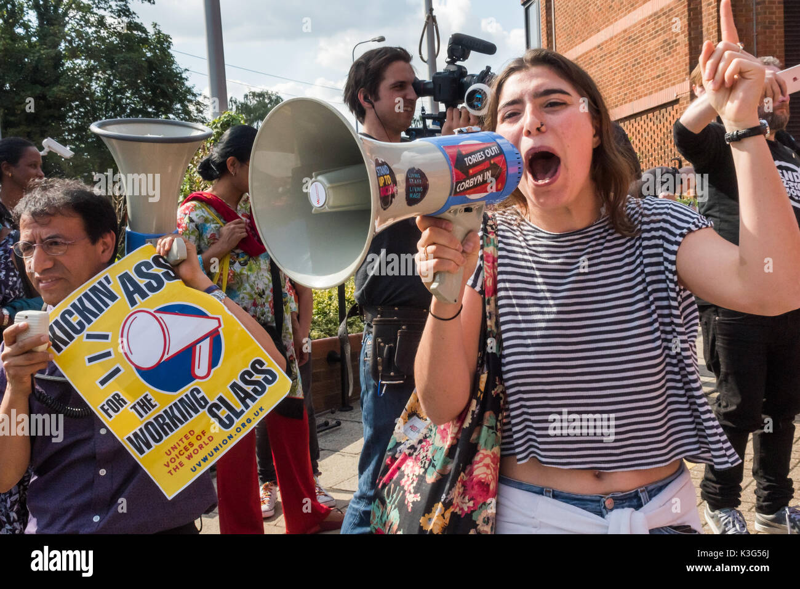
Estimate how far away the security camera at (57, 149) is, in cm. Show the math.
Opposite edges: (41, 151), (73, 155)
True size ≈ 15.7 cm
Size in the image = √((73 - 41)² + (155 - 151)²) = 32 px
Focal length ≈ 680 px
Depth = focal length · true size / size in the image = 680 · 15.7 / 32 = 333.6 cm
